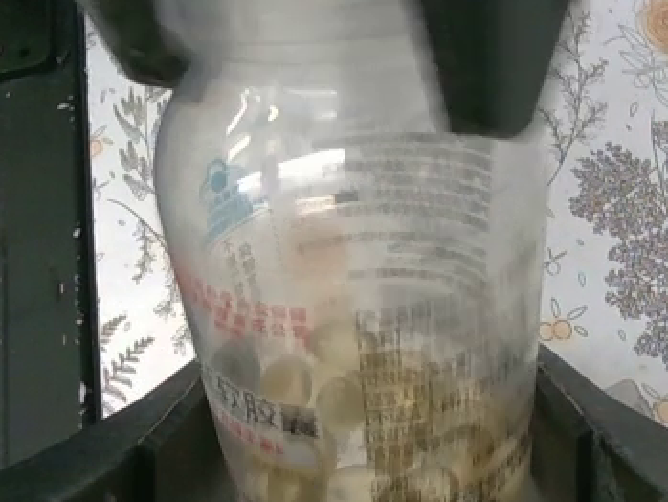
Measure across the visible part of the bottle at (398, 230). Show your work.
Physical size ≈ 4.5 cm
Edge pixels: (169, 247), (543, 220)
Size in pixels = sqrt((543 - 169)^2 + (247 - 220)^2) = 375 px
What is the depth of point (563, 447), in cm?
10.3
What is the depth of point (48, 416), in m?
0.373
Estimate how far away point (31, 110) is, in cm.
42.9
